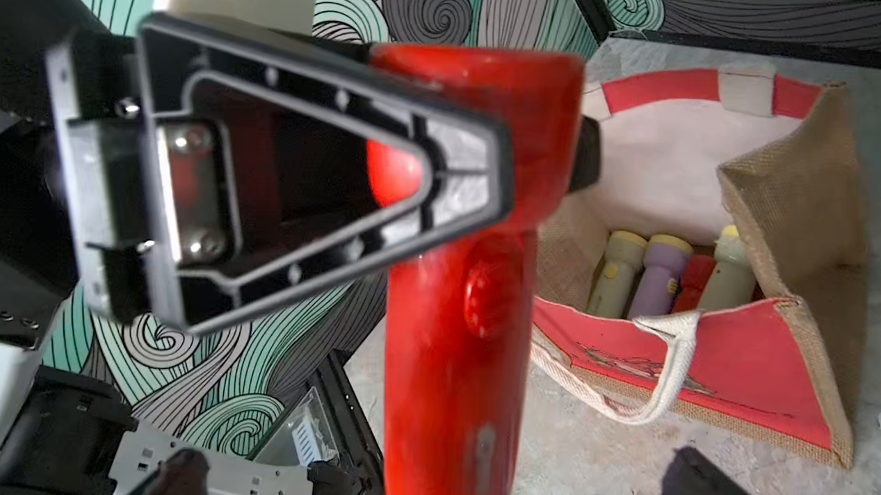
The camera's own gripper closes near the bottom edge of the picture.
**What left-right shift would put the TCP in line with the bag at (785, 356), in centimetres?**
21.6 centimetres to the right

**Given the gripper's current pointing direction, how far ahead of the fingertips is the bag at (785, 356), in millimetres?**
156 millimetres

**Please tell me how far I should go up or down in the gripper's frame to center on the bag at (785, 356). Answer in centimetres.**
11.4 centimetres down

